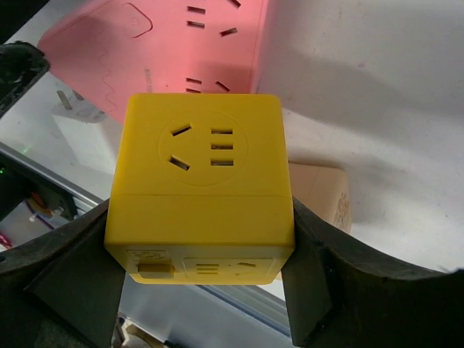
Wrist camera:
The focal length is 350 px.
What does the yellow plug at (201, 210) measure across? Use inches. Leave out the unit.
2.2

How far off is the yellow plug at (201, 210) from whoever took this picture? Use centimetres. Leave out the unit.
10.5

